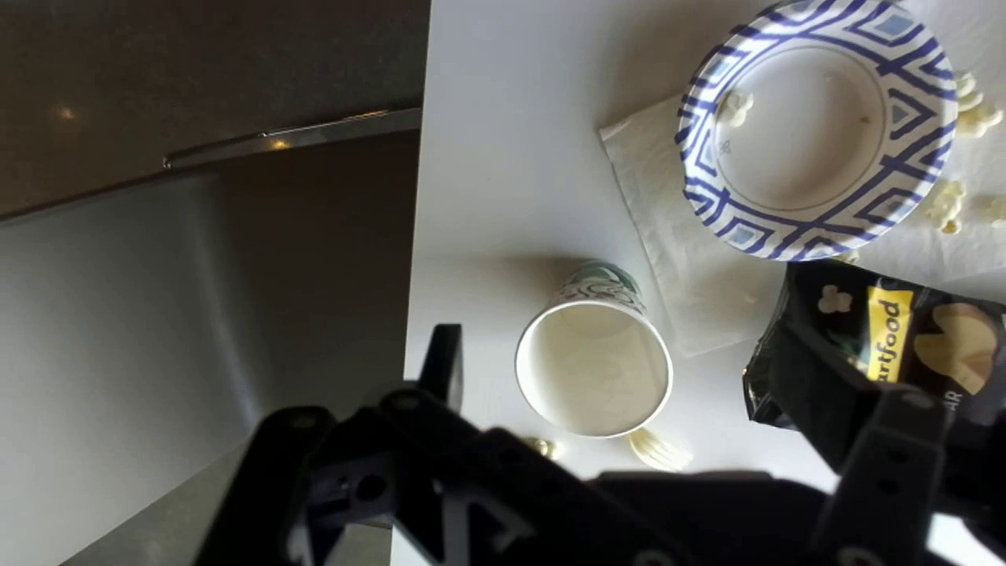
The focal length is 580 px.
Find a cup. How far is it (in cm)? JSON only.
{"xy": [592, 362], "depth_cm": 42.0}
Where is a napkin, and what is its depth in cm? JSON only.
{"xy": [717, 284], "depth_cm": 41.1}
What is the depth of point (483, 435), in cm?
9.7
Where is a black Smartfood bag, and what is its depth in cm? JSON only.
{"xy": [916, 335], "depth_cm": 37.2}
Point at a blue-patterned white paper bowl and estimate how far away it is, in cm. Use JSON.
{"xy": [808, 178], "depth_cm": 37.5}
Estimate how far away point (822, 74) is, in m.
0.350
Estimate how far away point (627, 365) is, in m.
0.411
